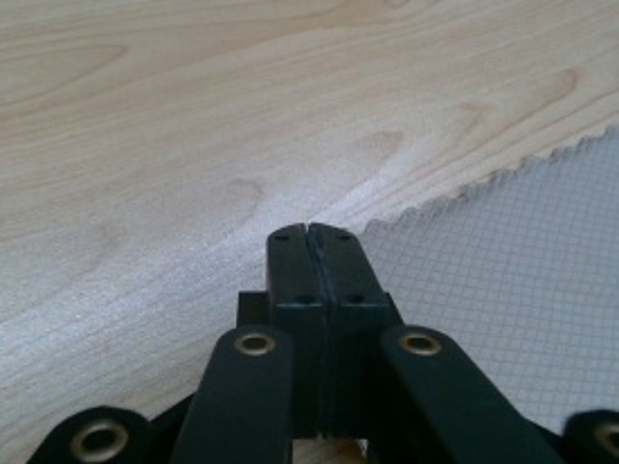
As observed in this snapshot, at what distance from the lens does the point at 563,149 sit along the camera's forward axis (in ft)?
0.57

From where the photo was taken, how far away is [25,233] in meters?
0.12

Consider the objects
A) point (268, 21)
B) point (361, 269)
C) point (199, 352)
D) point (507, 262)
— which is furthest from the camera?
point (268, 21)

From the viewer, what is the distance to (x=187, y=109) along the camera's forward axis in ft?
0.48

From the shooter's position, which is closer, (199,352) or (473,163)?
(199,352)

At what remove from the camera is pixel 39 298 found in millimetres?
113

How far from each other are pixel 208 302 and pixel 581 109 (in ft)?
0.50

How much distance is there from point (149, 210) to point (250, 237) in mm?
29

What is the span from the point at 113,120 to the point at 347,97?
0.07m

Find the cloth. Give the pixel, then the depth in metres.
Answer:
(568,271), 0.152 metres

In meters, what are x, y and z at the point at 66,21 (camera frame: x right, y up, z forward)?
(-0.080, 0.069, 0.153)

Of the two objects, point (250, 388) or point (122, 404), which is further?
point (122, 404)

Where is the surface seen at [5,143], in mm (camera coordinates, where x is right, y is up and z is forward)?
(-85, 25, 129)

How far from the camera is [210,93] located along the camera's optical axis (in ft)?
0.50

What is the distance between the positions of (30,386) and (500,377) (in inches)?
4.08

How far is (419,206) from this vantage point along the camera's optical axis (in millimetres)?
151

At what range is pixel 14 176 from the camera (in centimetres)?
12.5

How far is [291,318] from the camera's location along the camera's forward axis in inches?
3.16
